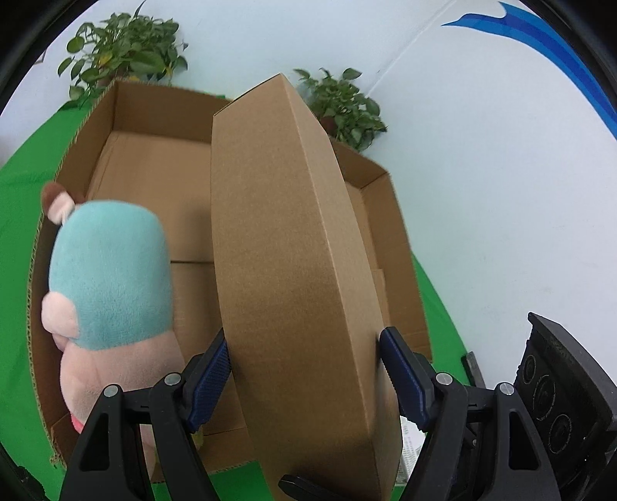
> Of the point at (343, 298) and the point at (427, 116), which is a longer way from the camera?
Options: the point at (343, 298) | the point at (427, 116)
the point at (427, 116)
> Depth of the point at (278, 340) from the viewer?
Options: 10 centimetres | 3 centimetres | 6 centimetres | 4 centimetres
10 centimetres
> The point at (438, 404) and the point at (284, 114): which of them is farther from the lens?
Options: the point at (284, 114) | the point at (438, 404)
the point at (284, 114)
> closer one? the point at (420, 262) / the point at (258, 147)
Options: the point at (258, 147) | the point at (420, 262)
the point at (258, 147)
